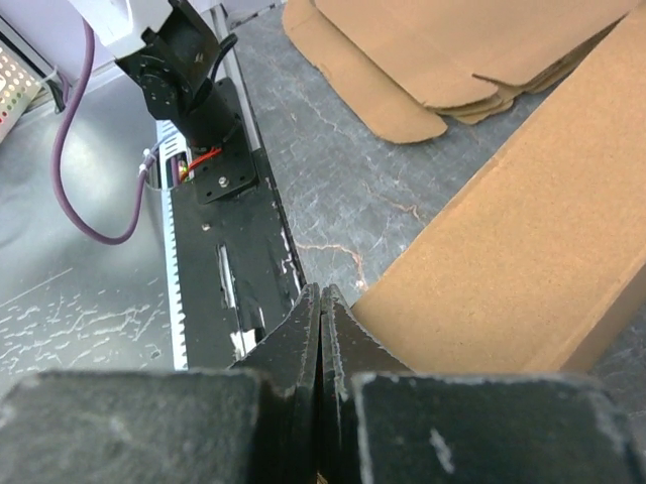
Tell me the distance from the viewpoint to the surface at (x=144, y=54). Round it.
Approximately 38 centimeters.

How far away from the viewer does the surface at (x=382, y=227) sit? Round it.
Around 38 centimeters.

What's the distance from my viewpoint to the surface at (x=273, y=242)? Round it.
About 41 centimeters from the camera.

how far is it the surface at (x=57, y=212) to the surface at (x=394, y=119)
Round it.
It's about 44 centimeters.

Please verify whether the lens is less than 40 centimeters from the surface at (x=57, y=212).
No

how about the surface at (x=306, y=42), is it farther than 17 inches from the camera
Yes

